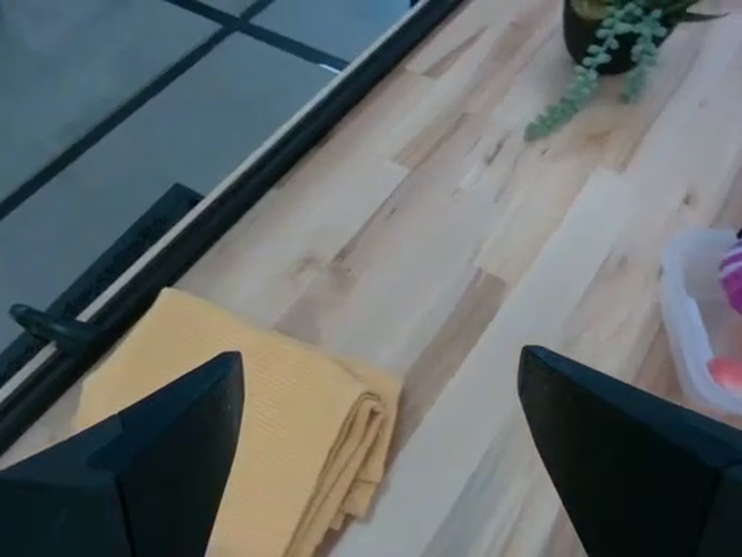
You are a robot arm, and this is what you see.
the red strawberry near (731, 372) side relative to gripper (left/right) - right
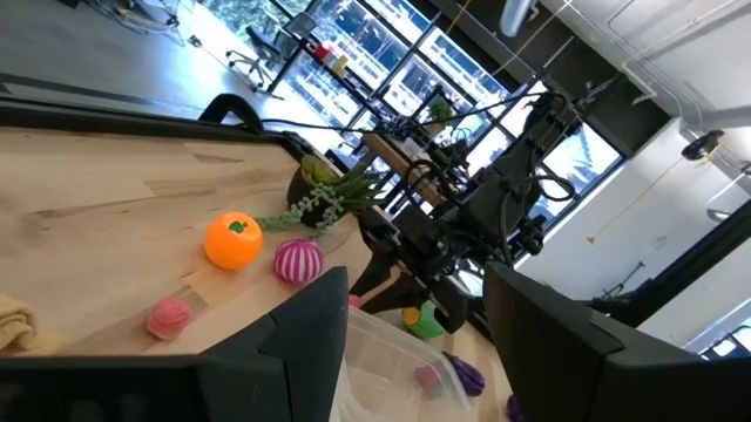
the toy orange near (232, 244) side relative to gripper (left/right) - left
